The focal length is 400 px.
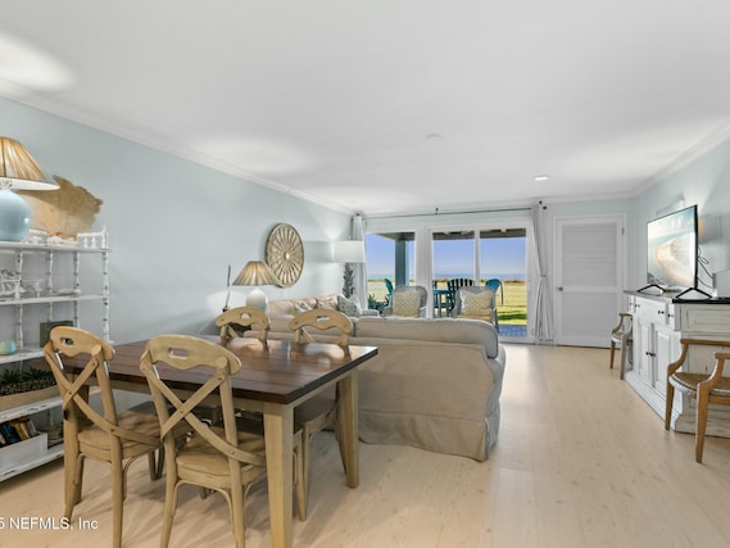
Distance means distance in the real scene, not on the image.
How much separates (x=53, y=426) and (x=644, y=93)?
451 centimetres

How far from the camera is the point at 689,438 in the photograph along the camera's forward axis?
9.52 feet

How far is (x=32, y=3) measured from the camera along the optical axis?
69.8 inches

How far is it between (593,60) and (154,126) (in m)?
3.11

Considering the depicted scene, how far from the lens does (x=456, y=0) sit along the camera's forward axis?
1.73 metres

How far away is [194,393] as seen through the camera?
66.8 inches

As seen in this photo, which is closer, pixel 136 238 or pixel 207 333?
pixel 136 238

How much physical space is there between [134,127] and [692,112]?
4302 millimetres

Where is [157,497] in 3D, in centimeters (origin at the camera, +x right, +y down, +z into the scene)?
(-113, 121, 220)

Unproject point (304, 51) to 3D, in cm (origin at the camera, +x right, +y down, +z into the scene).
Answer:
(-32, -118, 215)

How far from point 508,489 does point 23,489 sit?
9.04ft

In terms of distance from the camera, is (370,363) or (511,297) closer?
(370,363)

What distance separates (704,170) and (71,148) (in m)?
5.38

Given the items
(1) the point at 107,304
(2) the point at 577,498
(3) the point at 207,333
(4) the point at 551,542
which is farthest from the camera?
(3) the point at 207,333

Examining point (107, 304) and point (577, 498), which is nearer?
point (577, 498)

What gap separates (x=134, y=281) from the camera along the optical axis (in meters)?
3.37

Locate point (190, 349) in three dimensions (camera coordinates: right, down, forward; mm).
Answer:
(-662, 288, 1533)

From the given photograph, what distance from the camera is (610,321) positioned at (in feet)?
20.3

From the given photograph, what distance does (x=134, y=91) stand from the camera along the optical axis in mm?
2613

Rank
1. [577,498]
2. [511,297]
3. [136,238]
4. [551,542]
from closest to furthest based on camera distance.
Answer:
[551,542], [577,498], [136,238], [511,297]

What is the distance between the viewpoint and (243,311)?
2.74 meters

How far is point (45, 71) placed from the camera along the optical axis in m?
2.35

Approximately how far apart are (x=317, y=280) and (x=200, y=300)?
2.46m
